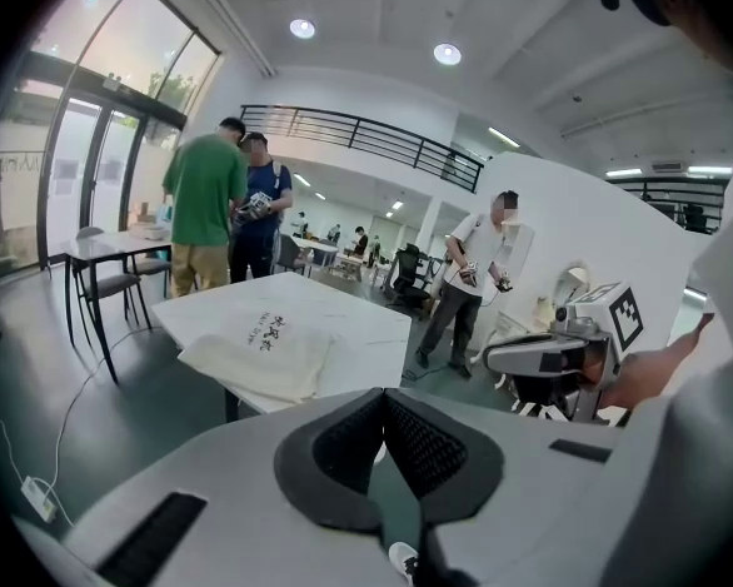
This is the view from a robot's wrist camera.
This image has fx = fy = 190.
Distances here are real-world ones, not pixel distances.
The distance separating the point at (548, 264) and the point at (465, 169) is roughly 11.4 ft.
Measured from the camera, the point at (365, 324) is 2.3 ft away.
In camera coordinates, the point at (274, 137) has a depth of 11.8 ft.
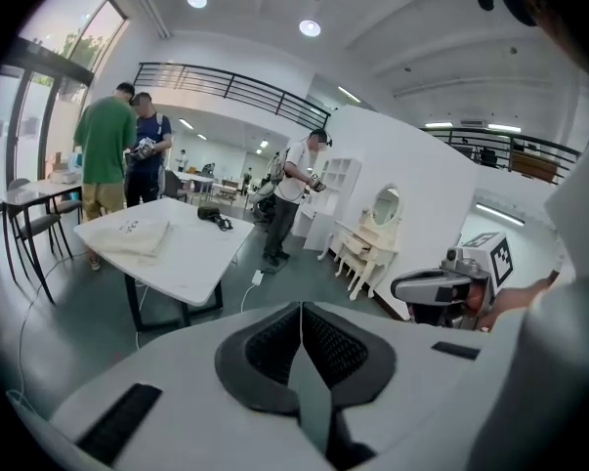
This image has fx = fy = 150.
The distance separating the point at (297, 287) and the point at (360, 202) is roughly 6.0 ft.
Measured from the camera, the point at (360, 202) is 8.0 ft away.
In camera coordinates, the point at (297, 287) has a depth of 5.6 ft.
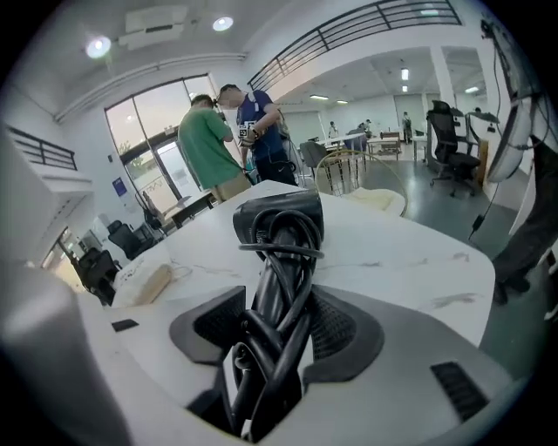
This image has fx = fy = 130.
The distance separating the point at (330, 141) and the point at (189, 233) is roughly 7.4 ft.
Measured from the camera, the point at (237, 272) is 0.6 ft away.
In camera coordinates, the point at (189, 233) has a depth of 1.4 ft.
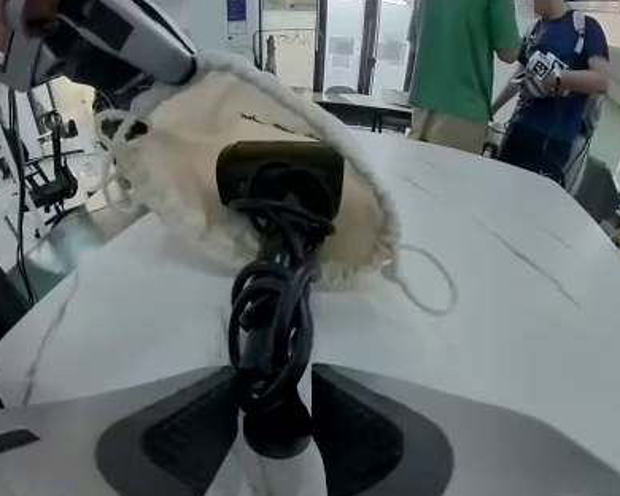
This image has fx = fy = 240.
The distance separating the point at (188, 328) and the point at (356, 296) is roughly 0.4 ft.
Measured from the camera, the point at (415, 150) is 1.6 ft away.
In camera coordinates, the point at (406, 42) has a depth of 10.5 ft.
